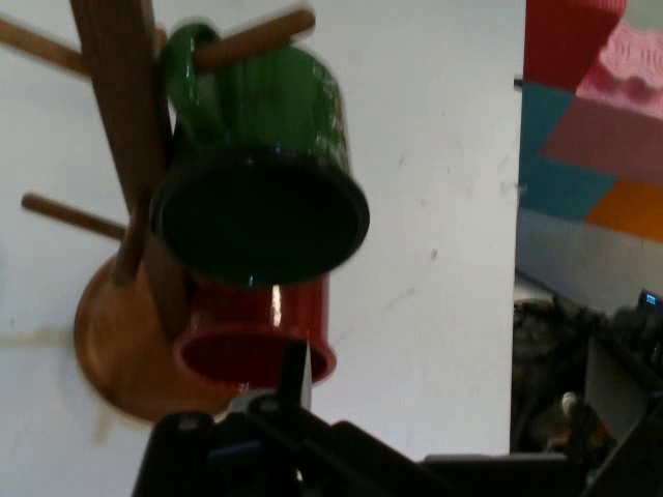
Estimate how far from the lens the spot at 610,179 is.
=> 1.084m
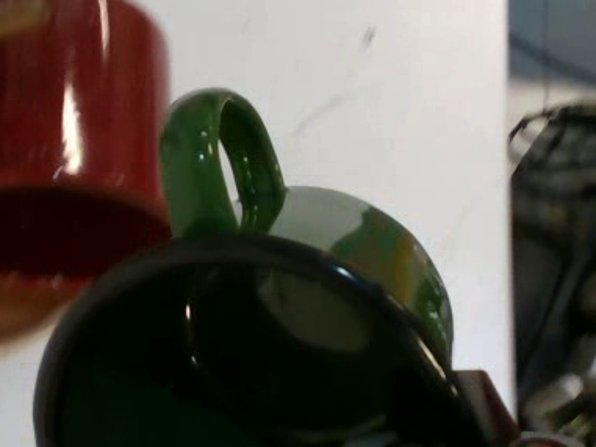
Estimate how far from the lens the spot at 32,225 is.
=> 0.379m
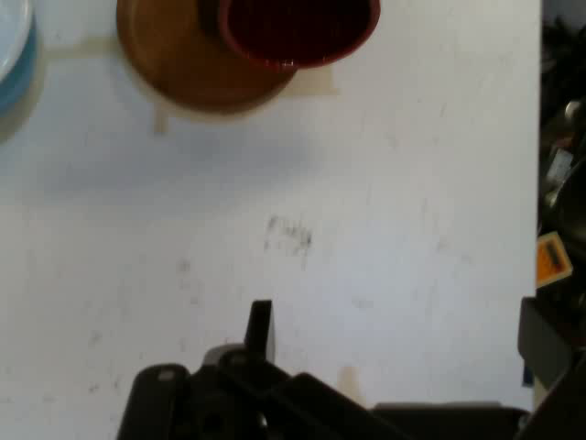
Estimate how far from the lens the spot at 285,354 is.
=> 0.385m
